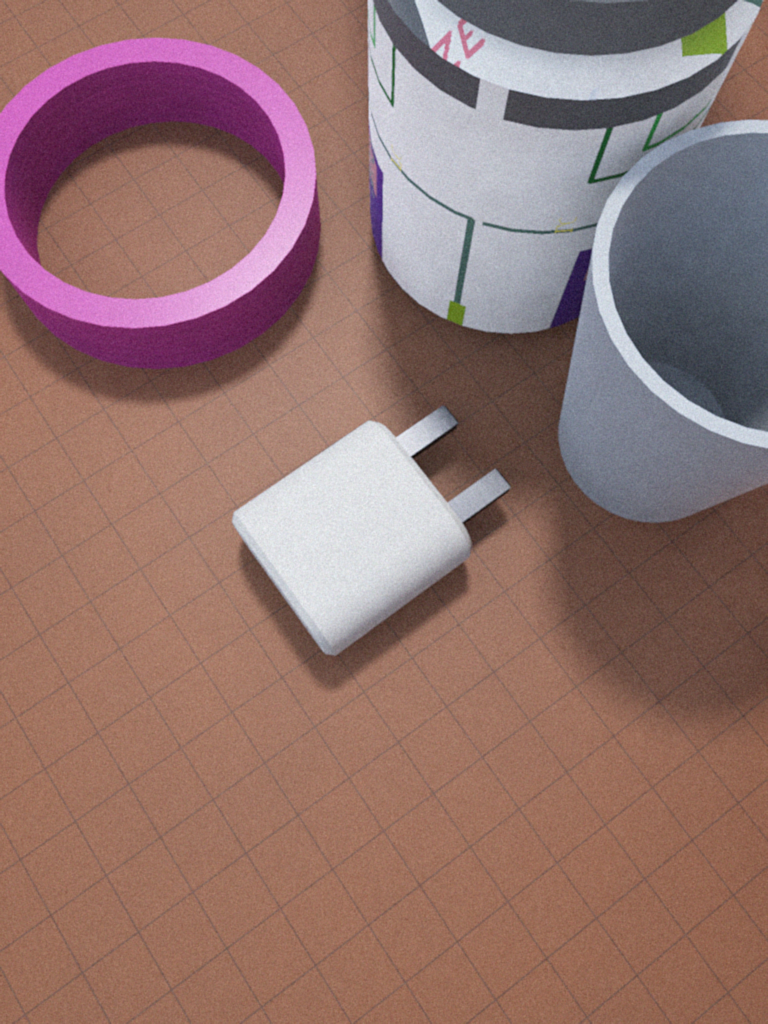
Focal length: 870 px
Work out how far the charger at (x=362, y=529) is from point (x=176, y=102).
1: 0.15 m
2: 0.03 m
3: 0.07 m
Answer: 1
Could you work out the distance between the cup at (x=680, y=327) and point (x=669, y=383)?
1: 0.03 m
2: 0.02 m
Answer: 2
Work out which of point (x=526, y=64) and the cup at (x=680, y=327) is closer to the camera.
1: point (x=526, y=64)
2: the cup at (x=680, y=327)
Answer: 1
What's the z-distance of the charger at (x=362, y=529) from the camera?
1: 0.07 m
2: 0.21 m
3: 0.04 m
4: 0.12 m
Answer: 2
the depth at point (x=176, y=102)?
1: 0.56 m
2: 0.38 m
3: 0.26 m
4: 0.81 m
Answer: 3
